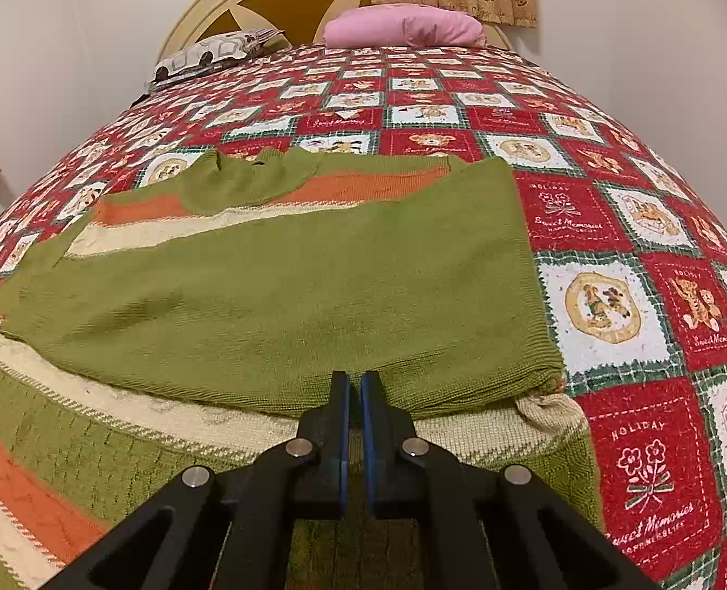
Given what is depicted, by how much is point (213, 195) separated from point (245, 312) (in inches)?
5.19

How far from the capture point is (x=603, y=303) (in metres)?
0.139

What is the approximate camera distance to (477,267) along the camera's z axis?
0.485ft

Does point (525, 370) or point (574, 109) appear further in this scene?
point (574, 109)

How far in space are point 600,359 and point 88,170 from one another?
0.671 meters

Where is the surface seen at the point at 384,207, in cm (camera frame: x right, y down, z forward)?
(1.2, -5.2, 19.2)

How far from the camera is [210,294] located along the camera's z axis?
15.5 centimetres

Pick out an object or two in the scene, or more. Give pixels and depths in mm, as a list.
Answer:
- sweater [266, 292]: 154 mm
- pink pillow [401, 24]: 753 mm

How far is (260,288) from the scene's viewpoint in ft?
0.513

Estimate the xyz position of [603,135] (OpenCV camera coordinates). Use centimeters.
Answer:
(30.2, -19.7, 29.8)

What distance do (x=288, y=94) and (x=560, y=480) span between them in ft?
1.826

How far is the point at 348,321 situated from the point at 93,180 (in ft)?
1.525

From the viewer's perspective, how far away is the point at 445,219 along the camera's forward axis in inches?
6.91

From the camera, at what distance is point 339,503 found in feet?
0.205

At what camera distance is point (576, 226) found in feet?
0.597

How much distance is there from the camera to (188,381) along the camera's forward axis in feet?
0.402

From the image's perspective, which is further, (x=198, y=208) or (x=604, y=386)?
(x=198, y=208)

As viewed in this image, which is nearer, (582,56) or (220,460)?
(220,460)
